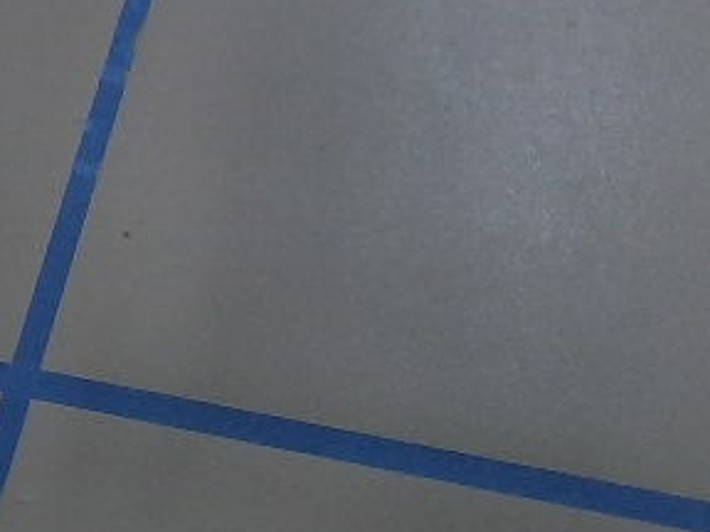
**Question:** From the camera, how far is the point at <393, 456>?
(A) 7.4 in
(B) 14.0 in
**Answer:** B

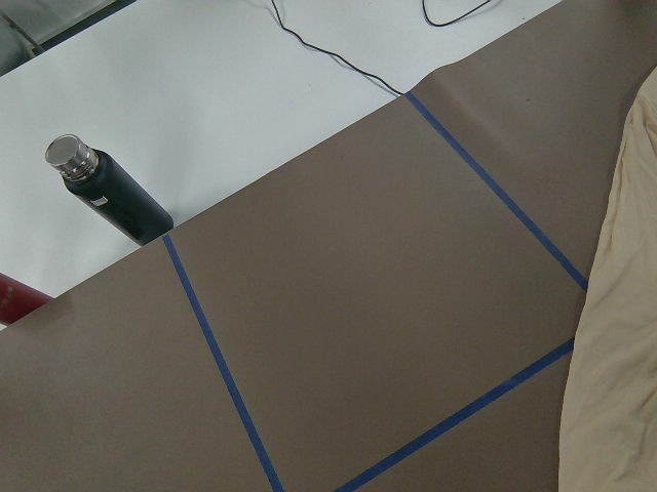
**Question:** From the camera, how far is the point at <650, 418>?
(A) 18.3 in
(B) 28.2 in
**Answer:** A

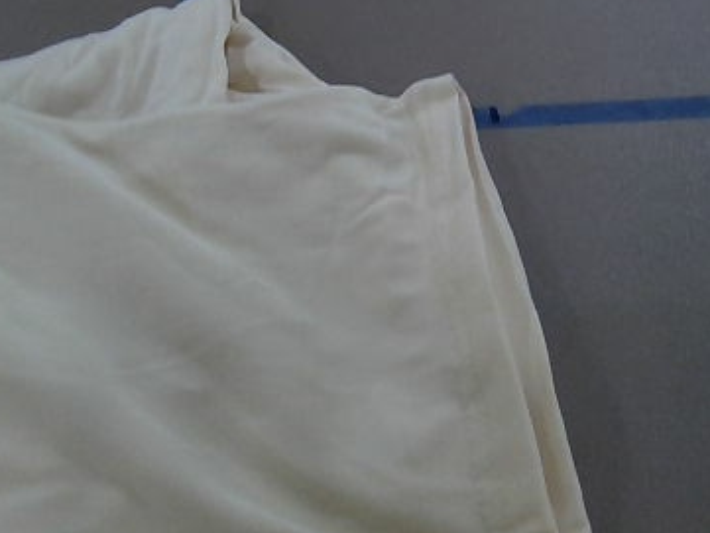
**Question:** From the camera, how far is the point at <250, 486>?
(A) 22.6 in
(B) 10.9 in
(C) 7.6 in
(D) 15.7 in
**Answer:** B

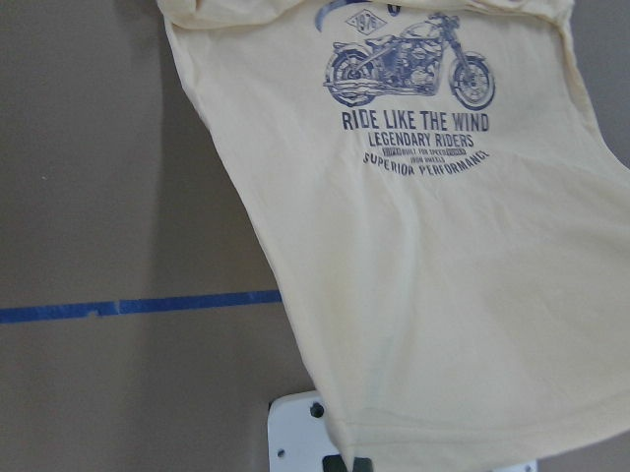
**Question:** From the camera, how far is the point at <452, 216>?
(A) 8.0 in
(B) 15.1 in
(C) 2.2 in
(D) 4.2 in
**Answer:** B

